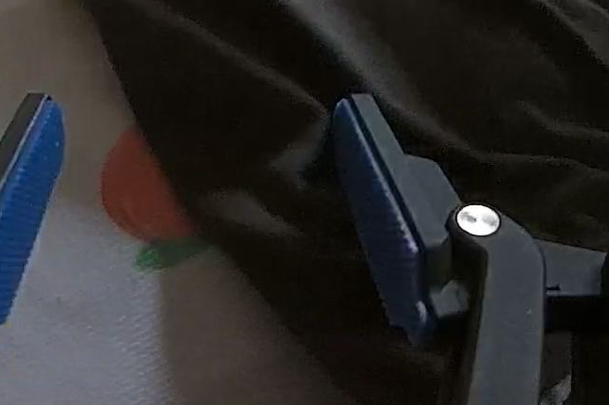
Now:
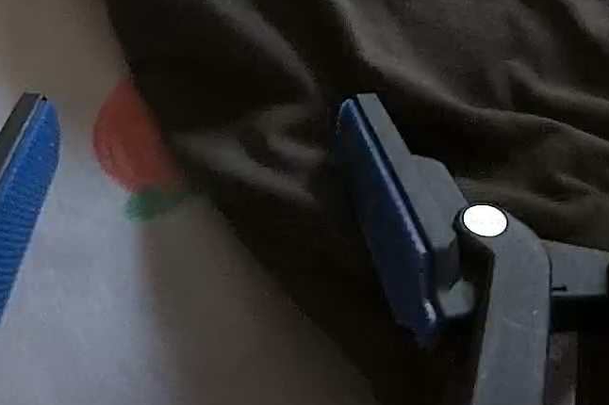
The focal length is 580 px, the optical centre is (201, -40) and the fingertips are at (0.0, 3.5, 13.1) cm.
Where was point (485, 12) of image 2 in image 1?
[492, 49]
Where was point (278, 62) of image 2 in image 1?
[281, 100]
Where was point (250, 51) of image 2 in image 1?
[252, 91]
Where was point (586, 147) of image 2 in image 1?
[597, 184]
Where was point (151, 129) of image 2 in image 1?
[158, 179]
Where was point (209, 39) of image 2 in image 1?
[213, 83]
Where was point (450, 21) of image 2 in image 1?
[456, 60]
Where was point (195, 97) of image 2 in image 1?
[201, 145]
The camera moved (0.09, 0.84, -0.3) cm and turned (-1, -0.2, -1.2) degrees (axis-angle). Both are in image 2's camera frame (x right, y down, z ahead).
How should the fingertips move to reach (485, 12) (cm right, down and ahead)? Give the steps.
Same point in image 1: (492, 49)
Lens distortion: too large to triangulate
Depth ≈ 15.2 cm
Right of the camera ≈ 8.2 cm
Down from the camera ≈ 1.5 cm
From the fingertips = (right, down, depth) - fingertips = (8.2, 1.5, 15.2) - (0.0, 3.5, 13.1) = (8.2, -2.0, 2.1) cm
Between the fingers? no
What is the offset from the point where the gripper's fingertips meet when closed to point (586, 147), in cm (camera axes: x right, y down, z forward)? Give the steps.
Same point in image 1: (597, 184)
Lens distortion: too large to triangulate
Depth ≈ 11.4 cm
Right of the camera ≈ 9.5 cm
Down from the camera ≈ 4.6 cm
From the fingertips = (right, down, depth) - fingertips = (9.5, 4.6, 11.4) - (0.0, 3.5, 13.1) = (9.5, 1.1, -1.7) cm
Between the fingers? no
